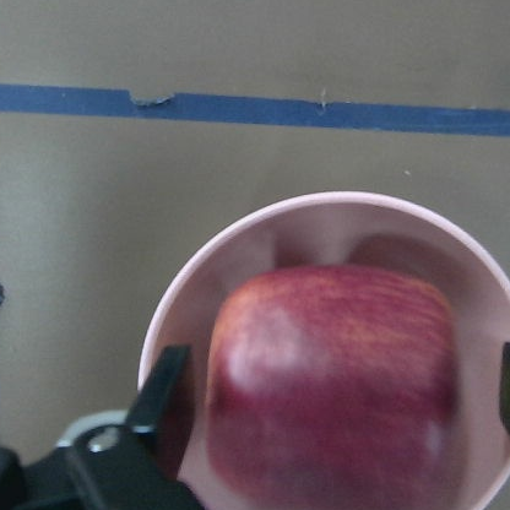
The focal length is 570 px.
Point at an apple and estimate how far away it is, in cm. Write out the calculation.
Location: (331, 365)
Opposite edges: (207, 389), (455, 389)
Apparent size = 455 - 207 = 248 px
Physical size ~ 7.6 cm
Depth = focal length * physical size / apparent size = 570 * 7.6 / 248 = 17.5 cm
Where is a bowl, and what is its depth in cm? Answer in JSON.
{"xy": [336, 226], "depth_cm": 21.6}
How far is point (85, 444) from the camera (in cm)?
10.3
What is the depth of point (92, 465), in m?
0.097
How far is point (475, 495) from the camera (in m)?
0.188
